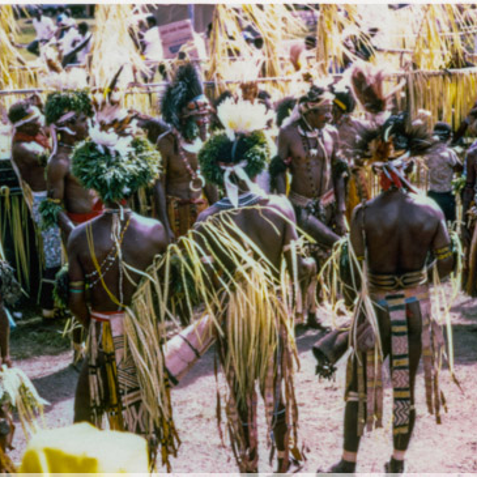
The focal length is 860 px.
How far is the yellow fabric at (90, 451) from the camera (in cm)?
164.1
